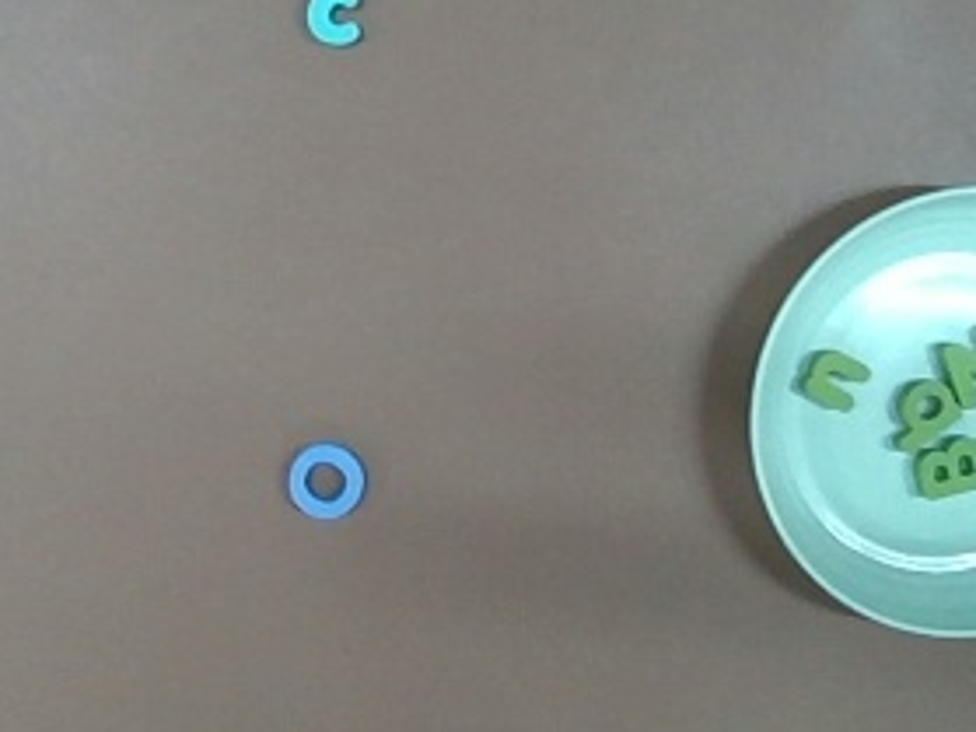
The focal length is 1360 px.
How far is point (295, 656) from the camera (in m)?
0.609
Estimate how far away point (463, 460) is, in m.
0.603
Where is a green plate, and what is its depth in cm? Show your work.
Pixel: (974, 397)
Edge pixels: (974, 190), (974, 635)
Size in pixels = 635 - 190 = 445 px
Physical size ~ 19.6 cm
Depth = focal length * physical size / size in pixels = 1360 * 19.6 / 445 = 59.9 cm
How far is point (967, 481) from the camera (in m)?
0.603
